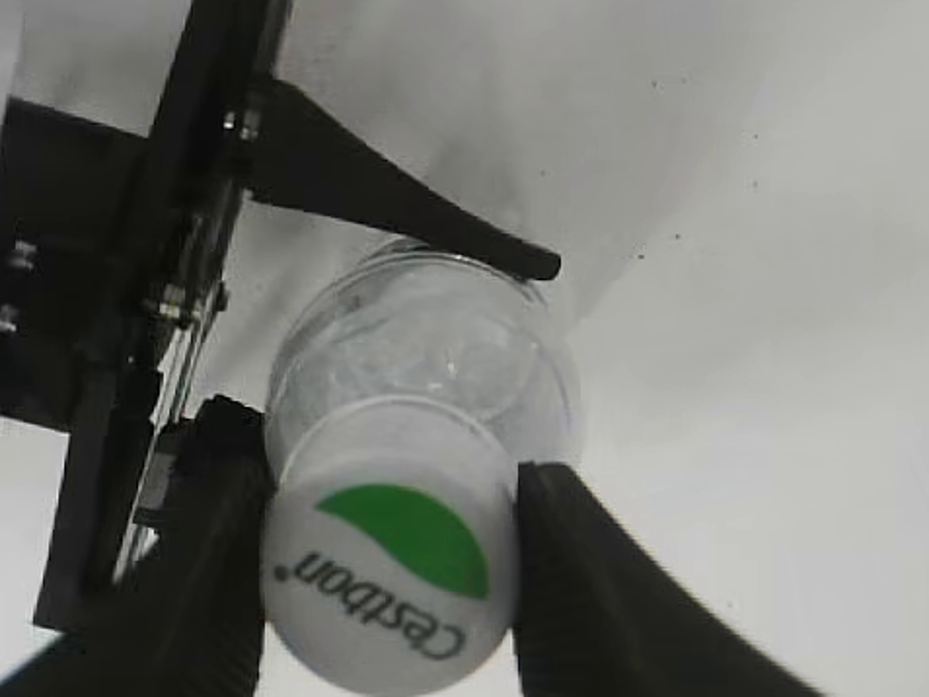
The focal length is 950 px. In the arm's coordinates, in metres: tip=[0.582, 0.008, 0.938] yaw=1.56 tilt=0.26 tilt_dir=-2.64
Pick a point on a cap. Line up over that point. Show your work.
Cap: pixel (390, 571)
Where the gripper would land: (392, 537)
Gap right in the image ≈ 0.001 m
Gap up in the image ≈ 0.002 m
Image right, in the arm's axes = (cos(yaw), sin(yaw)) = (cos(1.56), sin(1.56)) = (0.011, 1.000)
Image up, in the arm's axes = (-sin(yaw), cos(yaw)) = (-1.000, 0.011)
Move = gap right × image right + gap up × image up = 0.001 × (0.011, 1.000) + 0.002 × (-1.000, 0.011) = (-0.002, 0.001) m
New position = tip + move = (0.582, 0.008) + (-0.002, 0.001) = (0.580, 0.009) m
Distance to move = √((-0.002)² + 0.001²) = 0.002 m
Lined up before the move (within 0.02 m)? 0.002 < 0.02, so yes
